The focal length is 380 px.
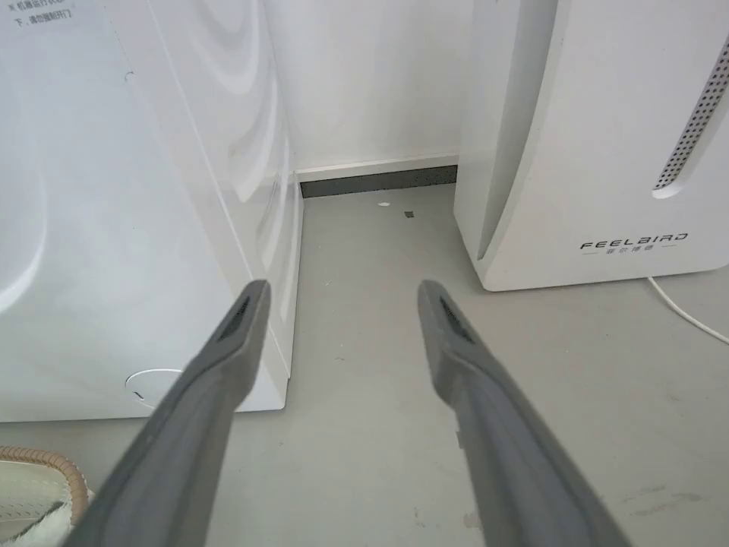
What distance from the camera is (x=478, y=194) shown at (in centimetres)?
55.2

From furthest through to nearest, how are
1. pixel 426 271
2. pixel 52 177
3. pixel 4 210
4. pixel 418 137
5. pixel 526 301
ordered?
pixel 418 137 > pixel 426 271 > pixel 526 301 > pixel 4 210 > pixel 52 177

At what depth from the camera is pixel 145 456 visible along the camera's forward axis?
58 mm

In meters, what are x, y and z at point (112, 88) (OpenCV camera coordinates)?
(-0.136, -0.100, 0.188)

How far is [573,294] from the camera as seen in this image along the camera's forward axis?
602mm

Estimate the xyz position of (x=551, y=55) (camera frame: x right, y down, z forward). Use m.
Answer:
(0.173, -0.202, 0.352)

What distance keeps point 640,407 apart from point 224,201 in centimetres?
53.5

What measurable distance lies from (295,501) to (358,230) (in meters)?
0.489

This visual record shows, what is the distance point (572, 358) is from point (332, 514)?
1.218 feet

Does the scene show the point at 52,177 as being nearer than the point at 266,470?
Yes

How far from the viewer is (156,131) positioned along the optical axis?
0.209 metres

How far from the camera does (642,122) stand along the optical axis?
1.287 ft

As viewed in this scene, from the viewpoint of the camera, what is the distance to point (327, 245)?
2.402 feet

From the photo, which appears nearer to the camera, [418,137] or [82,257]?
[82,257]

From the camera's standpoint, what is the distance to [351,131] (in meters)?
0.748

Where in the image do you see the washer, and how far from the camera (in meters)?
(81, 228), 0.247 meters

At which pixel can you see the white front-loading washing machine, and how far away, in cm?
[42,228], 24.7 cm

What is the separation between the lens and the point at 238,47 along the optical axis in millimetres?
402

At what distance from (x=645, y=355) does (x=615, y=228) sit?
0.178 m
